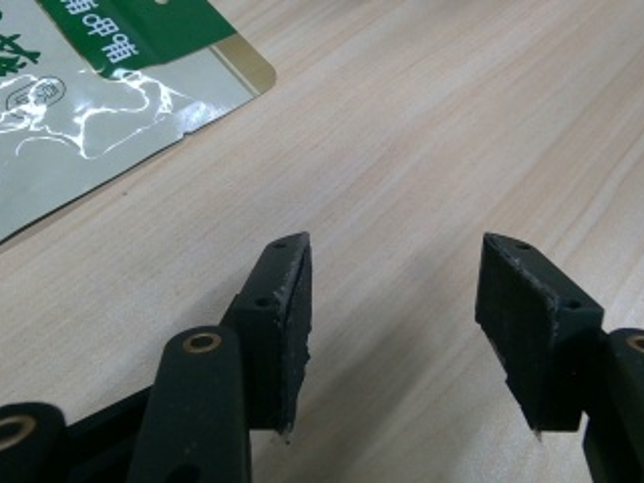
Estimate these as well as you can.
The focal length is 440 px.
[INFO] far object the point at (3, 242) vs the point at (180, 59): The point at (180, 59).
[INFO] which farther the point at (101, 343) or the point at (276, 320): The point at (101, 343).
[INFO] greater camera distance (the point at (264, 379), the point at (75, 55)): The point at (75, 55).
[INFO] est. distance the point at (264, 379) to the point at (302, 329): 1.7 cm.
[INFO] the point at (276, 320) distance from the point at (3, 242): 10.3 cm.
